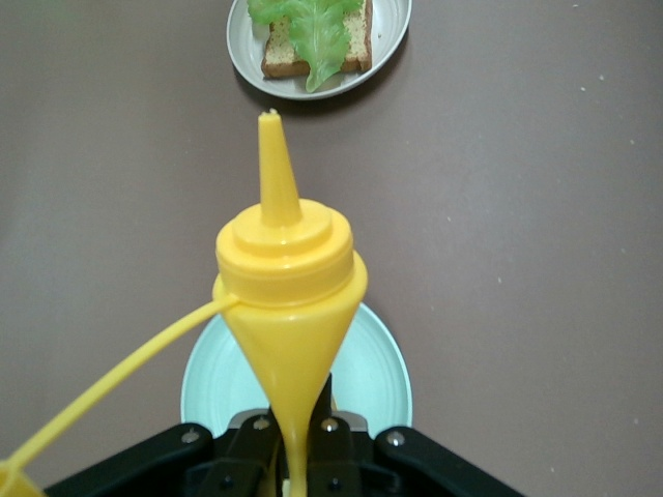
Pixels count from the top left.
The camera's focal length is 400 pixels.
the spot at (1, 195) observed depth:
18.8in
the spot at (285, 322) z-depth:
4.2in
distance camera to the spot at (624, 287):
12.6in
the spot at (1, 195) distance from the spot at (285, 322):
21.4in
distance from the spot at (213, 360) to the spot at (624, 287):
13.9in
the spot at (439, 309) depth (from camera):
13.6in
